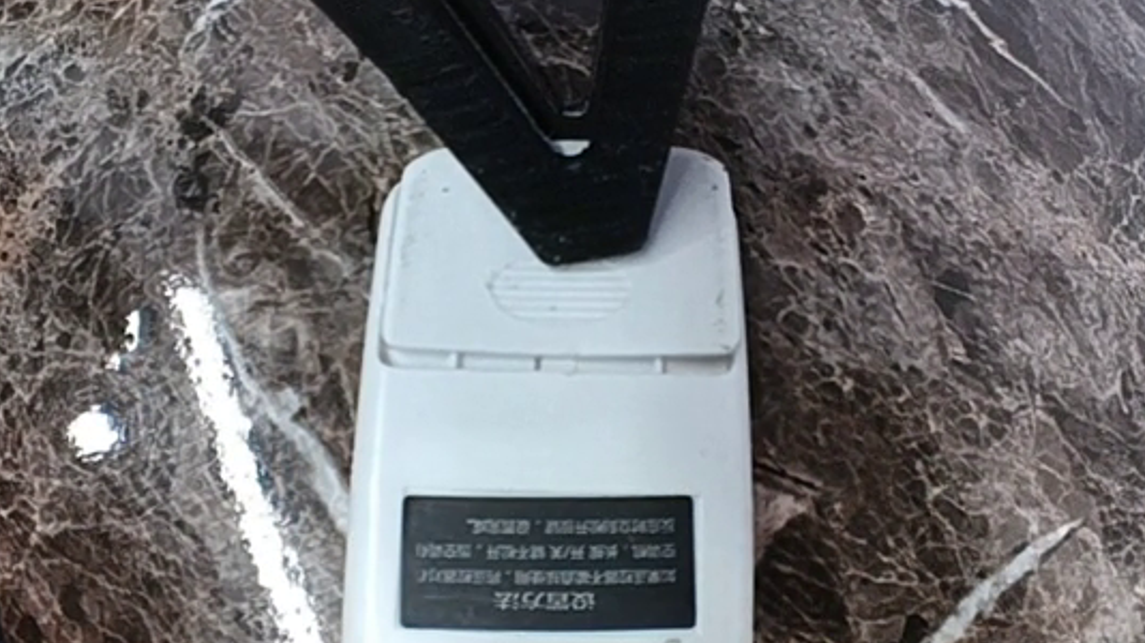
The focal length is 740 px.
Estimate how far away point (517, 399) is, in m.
0.096
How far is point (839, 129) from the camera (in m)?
0.128
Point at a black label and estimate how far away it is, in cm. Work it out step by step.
Position in the image: (489, 562)
Edges: (402, 564), (693, 564)
Span in pixels = 693 - 402 = 291 px
Real span ~ 3.7 cm
Distance from the camera = focal length * real span / span in pixels = 740 * 3.7 / 291 = 9.4 cm
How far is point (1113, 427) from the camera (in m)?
0.110
